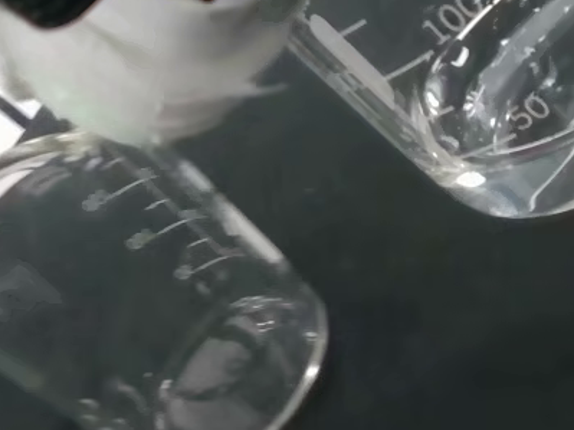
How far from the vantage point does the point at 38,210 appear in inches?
7.03

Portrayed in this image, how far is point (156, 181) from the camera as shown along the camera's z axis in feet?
0.643

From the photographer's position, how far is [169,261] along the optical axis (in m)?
0.200

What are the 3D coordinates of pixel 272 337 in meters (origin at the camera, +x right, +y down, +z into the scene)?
(-0.004, 0.030, 0.217)

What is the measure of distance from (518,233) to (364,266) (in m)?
0.047

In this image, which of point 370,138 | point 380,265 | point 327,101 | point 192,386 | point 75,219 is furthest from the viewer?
point 327,101

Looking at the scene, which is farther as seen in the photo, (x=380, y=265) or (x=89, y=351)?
(x=380, y=265)

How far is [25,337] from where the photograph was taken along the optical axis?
0.189 metres

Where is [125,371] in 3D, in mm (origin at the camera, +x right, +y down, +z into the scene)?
(-36, 35, 201)

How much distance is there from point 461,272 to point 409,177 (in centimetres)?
4.8

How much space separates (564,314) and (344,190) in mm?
101

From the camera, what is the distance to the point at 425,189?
244mm

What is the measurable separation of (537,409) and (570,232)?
4.6 cm

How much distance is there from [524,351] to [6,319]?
108 mm

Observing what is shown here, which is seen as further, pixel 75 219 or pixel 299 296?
pixel 299 296

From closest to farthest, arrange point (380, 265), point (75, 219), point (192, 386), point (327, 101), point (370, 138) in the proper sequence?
1. point (75, 219)
2. point (192, 386)
3. point (380, 265)
4. point (370, 138)
5. point (327, 101)

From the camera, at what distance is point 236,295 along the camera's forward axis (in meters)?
0.212

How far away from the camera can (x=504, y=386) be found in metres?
0.180

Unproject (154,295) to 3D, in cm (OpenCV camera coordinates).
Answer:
(-2.9, 1.8, 19.8)

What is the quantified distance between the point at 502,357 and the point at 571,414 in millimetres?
23

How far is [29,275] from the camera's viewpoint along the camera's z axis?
7.22 inches

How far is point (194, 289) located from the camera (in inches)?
8.05

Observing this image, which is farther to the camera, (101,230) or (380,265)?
(380,265)
